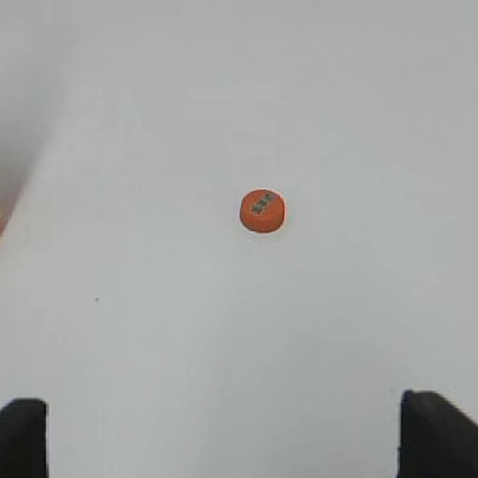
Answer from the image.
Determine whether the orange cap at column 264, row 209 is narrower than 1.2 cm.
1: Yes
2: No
2
